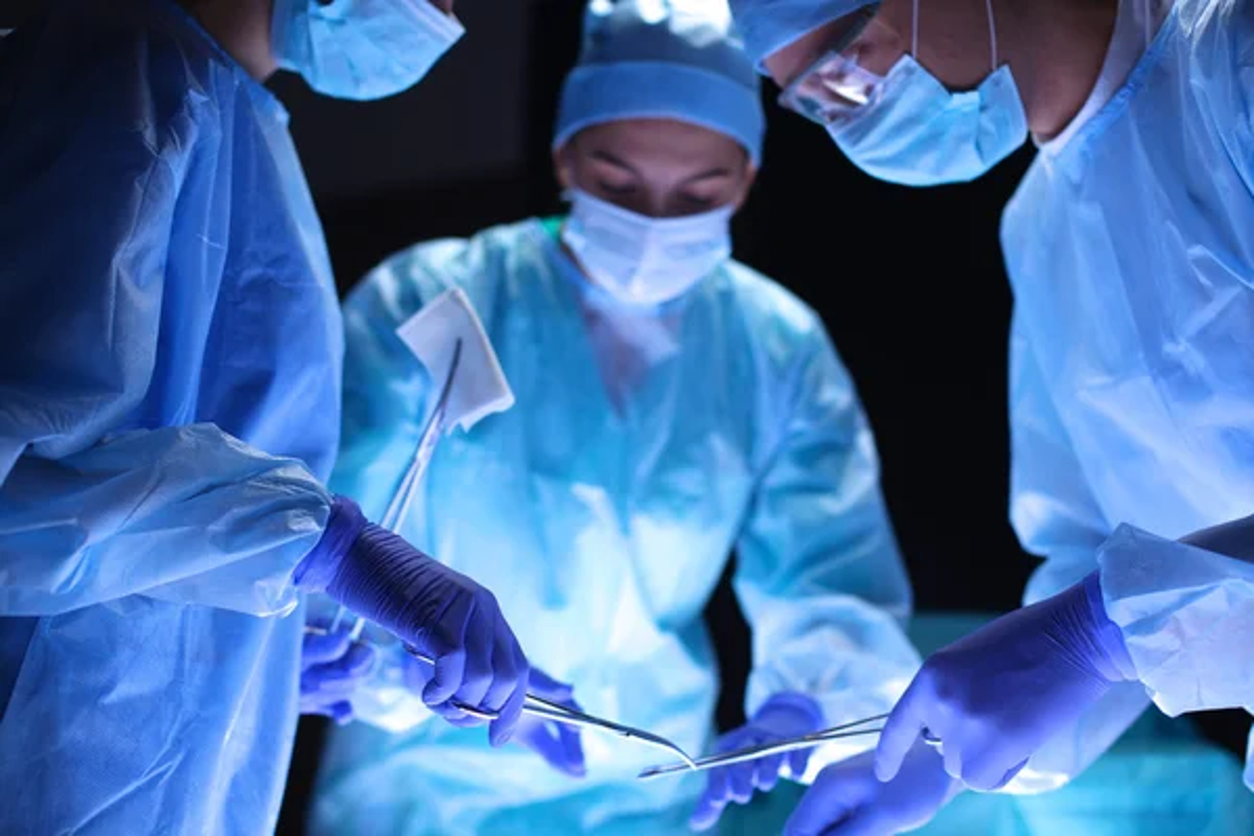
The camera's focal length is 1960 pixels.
| more remote of the metal surgical scissors at (778, 747) and the surgical mask at (644, 249) | surgical mask |
| the metal surgical scissors at (778, 747) to the blue surgical glove at (1010, 688) straight line (centimetres) | 16 |
| distance from camera to the blue surgical glove at (1010, 688) (centimetres) | 119 |
| true length of the metal surgical scissors at (778, 747) (centimetres) | 20 |
